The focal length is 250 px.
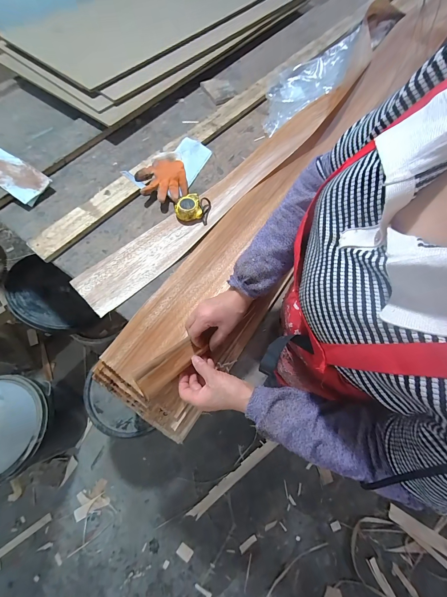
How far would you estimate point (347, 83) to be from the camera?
0.879 metres

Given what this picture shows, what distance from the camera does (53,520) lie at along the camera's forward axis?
3.548 feet

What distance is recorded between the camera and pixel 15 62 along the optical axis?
0.903m

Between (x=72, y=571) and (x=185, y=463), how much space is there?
1.936 feet

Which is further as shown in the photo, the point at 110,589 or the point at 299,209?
the point at 110,589

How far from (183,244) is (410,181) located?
516 mm

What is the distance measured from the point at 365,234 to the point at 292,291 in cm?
19.2

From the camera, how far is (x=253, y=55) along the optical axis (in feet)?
3.537

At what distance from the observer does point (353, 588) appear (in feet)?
3.474

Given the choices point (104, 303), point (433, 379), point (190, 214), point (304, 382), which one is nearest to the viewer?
point (433, 379)

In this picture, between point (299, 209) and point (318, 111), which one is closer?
point (299, 209)

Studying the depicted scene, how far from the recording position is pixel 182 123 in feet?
2.780

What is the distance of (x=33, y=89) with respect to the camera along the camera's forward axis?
880 millimetres

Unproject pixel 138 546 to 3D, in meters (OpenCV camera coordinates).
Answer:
(-0.365, 1.066, 1.057)

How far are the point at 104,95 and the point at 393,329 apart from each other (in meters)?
1.037

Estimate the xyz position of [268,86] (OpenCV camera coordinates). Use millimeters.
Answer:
(167, -795, 922)

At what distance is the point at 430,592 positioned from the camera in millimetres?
1120

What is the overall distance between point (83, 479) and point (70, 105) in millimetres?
1511

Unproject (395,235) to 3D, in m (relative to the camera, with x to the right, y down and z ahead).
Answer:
(0.144, -0.053, 0.206)

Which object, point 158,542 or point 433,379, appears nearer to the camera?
point 433,379

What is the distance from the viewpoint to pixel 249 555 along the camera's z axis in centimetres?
106.3

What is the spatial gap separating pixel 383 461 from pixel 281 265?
292 millimetres

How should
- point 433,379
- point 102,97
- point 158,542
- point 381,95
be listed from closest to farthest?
point 433,379, point 102,97, point 381,95, point 158,542
